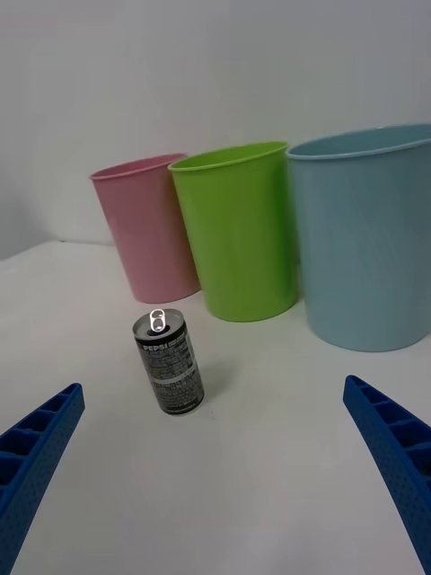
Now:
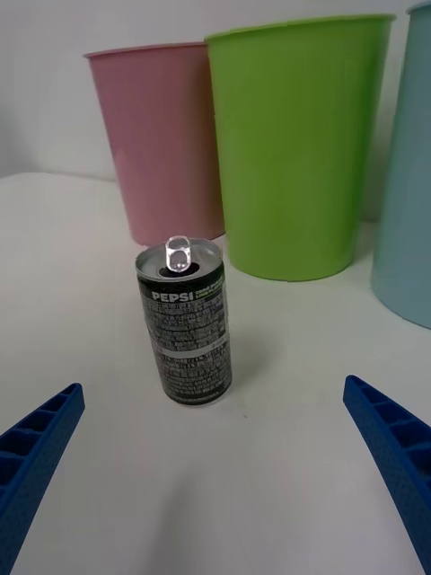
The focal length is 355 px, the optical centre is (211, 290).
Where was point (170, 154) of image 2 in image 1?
[155, 237]
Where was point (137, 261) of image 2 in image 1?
[134, 327]
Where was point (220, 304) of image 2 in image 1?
[185, 347]
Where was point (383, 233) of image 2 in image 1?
[303, 284]
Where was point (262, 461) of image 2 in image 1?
[220, 442]
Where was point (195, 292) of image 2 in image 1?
[168, 343]
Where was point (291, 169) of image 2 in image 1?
[235, 247]
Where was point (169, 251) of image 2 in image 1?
[152, 319]
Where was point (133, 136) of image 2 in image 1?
[127, 227]
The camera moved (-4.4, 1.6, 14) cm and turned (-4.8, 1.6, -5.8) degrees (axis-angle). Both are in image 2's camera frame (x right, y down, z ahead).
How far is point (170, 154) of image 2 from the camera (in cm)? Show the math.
Same point in image 1: (155, 237)
Lens distortion: small
With the camera's turn undone = (155, 237) rotated by (4.8, -1.6, 5.8) degrees = (151, 200)
Parallax in y = 200 − 154 = 46 px
Pixels from centre = 200 − 290 = -90 px
Depth = (focal length × move down − pixels from centre × move ahead) ÷ parallax = (355 × 1.6 − (-90) × 14) ÷ 46 = (568 − (-1260)) ÷ 46 = 1828 ÷ 46 = 39.7 cm
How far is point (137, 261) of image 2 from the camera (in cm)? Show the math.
Same point in image 1: (134, 327)
Lens distortion: small
With the camera's turn undone = (134, 327) rotated by (4.8, -1.6, 5.8) degrees = (122, 289)
Parallax in y = 289 − 261 = 28 px
Pixels from centre = 289 − 290 = -1 px
Depth = (focal length × move down − pixels from centre × move ahead) ÷ parallax = (355 × 1.6 − (-1) × 14) ÷ 28 = (568 − (-14)) ÷ 28 = 582 ÷ 28 = 20.8 cm
